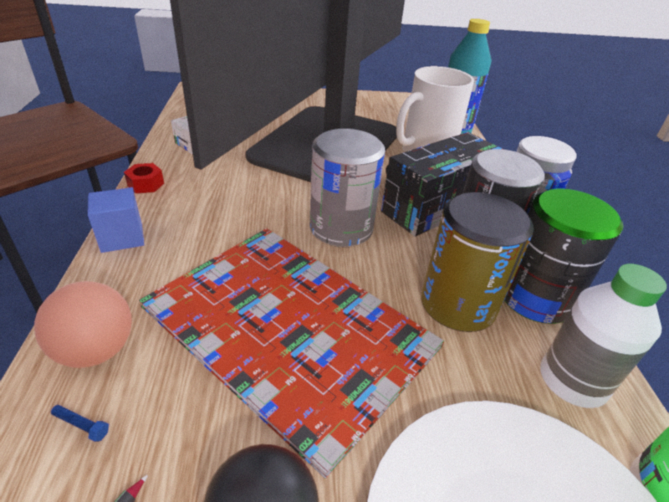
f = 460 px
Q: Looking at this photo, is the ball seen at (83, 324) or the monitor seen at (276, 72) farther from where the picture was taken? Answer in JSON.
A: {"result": "monitor"}
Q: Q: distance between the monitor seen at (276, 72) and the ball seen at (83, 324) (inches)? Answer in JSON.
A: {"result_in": 12.4}
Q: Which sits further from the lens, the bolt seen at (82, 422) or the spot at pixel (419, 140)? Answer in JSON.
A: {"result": "spot at pixel (419, 140)"}
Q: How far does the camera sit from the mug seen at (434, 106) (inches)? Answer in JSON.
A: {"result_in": 24.4}
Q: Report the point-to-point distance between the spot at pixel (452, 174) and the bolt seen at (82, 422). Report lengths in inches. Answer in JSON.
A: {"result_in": 16.3}
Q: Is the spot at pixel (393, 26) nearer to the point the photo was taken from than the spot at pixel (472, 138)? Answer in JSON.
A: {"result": false}
